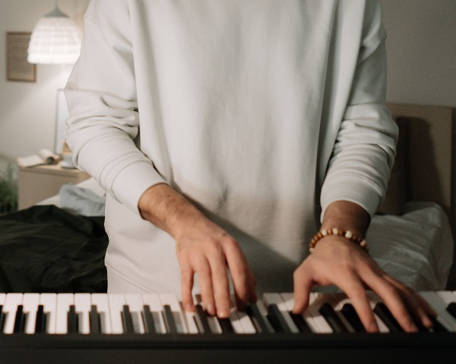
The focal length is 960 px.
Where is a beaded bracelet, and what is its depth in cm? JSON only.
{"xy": [340, 233], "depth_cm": 136.3}
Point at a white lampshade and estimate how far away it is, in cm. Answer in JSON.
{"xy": [55, 40], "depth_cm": 474.8}
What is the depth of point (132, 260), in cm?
162.8
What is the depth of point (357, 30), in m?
1.600
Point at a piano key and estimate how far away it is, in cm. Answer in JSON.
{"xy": [83, 312], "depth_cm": 123.1}
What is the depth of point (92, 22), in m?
1.560
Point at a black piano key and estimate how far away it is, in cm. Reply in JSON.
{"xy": [332, 318], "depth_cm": 125.2}
